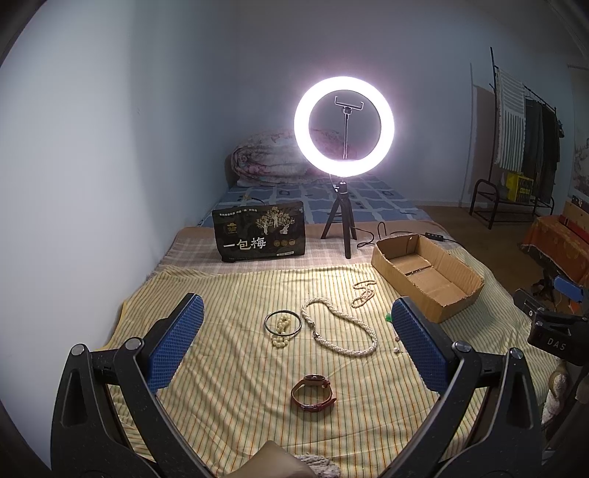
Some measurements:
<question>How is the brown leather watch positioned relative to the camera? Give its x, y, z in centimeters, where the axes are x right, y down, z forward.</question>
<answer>(2.1, 21.6, 27.9)</answer>
